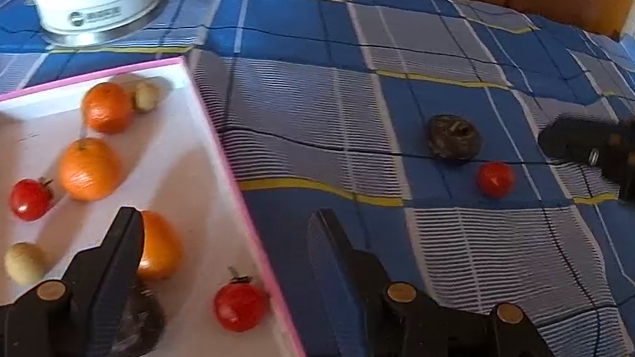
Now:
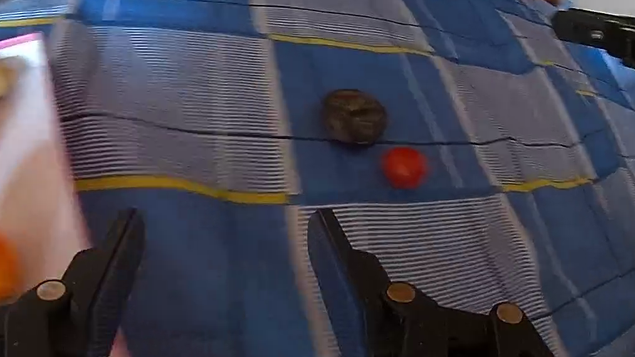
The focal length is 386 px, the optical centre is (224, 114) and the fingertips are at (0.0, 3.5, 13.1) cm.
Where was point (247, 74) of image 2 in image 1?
[360, 102]
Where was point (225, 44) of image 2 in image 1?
[339, 77]
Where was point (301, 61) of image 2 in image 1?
[404, 92]
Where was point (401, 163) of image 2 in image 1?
[492, 177]
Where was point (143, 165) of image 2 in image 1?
[284, 171]
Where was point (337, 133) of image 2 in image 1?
[441, 151]
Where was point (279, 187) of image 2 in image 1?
[396, 193]
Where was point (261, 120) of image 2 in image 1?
[376, 140]
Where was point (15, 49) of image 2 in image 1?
[158, 71]
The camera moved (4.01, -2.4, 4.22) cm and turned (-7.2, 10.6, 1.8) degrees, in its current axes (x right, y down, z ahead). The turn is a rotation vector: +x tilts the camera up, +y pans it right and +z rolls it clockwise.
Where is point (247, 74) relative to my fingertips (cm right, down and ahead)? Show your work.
Match in image 1: (360, 102)
Lens distortion: too large to triangulate
Depth ≈ 29.0 cm
Right of the camera = (x − centre x) × depth / focal length = (247 − 224) × 29.0 / 386 = 1.7 cm
Down from the camera = (y − centre y) × depth / focal length = (74 − 114) × 29.0 / 386 = -3.0 cm
From the fingertips = (right, down, depth) − fingertips = (1.7, -3.0, 29.0) − (0.0, 3.5, 13.1) = (1.7, -6.5, 15.9) cm
If I closed now, would that point be between the fingertips? no
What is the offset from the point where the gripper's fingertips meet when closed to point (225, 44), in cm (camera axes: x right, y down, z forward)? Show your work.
Match in image 1: (339, 77)
Lens distortion: too large to triangulate
Depth ≈ 31.0 cm
Right of the camera = (x − centre x) × depth / focal length = (225 − 224) × 31.0 / 386 = 0.1 cm
Down from the camera = (y − centre y) × depth / focal length = (44 − 114) × 31.0 / 386 = -5.6 cm
From the fingertips = (right, down, depth) − fingertips = (0.1, -5.6, 31.0) − (0.0, 3.5, 13.1) = (0.1, -9.1, 17.9) cm
If I closed now, would that point be between the fingertips? no
